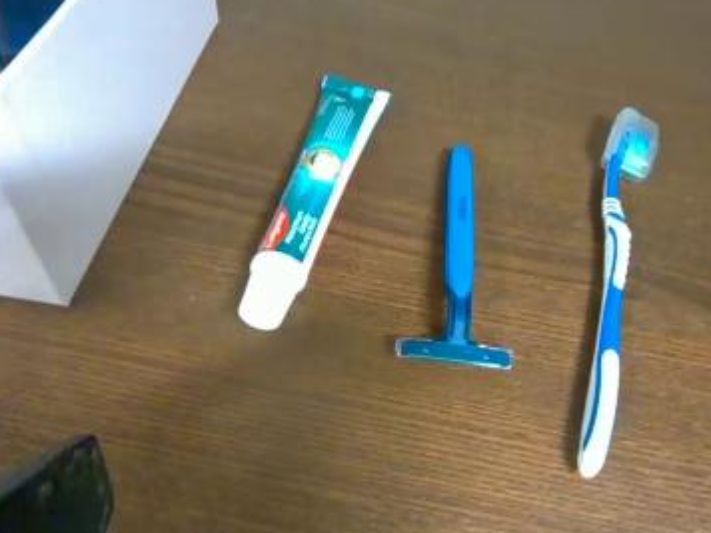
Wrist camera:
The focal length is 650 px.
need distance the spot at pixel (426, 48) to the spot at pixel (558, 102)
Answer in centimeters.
Looks like 8.0 cm.
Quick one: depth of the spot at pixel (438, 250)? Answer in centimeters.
About 27.5 cm from the camera.
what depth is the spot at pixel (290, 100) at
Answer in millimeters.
Roughly 325 mm.
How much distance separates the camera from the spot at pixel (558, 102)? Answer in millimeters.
Close to 337 mm.
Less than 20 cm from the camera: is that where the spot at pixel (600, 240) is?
No
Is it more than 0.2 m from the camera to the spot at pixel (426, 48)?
Yes
